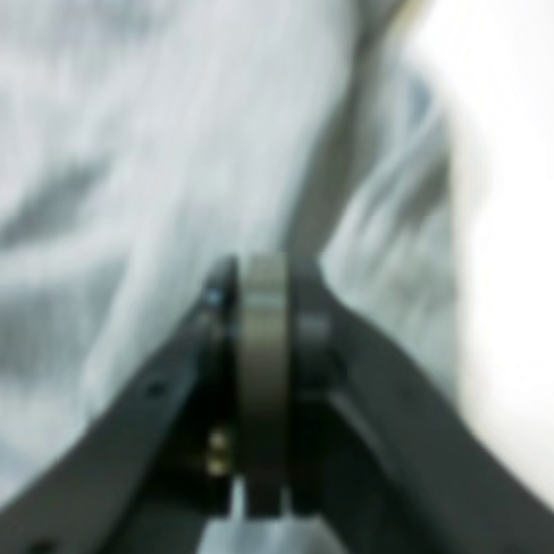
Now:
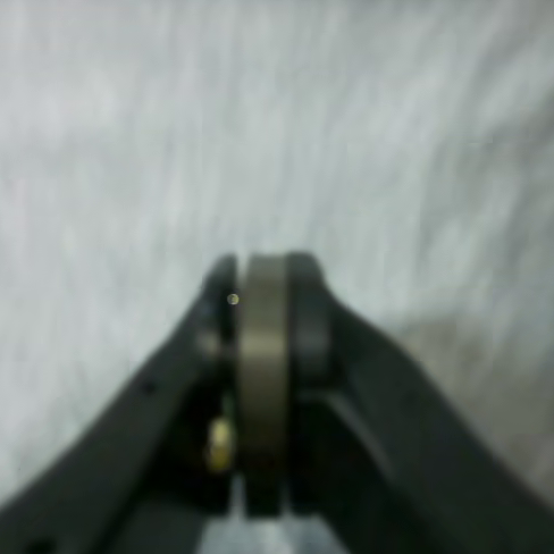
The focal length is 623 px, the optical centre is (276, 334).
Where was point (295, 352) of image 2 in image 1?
on the gripper
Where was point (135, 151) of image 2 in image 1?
hidden
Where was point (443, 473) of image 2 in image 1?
on the gripper
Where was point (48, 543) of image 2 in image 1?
on the gripper
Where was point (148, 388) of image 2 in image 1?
on the gripper
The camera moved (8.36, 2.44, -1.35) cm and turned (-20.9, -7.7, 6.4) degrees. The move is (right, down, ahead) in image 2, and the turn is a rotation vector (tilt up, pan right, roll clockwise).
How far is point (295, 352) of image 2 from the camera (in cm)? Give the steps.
Match in image 1: it moves with the camera, so can't triangulate
Depth by eye ≈ 9.1 cm
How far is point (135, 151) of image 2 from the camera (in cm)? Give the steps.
Match in image 1: hidden, so can't triangulate
Depth by eye ≈ 16.1 cm
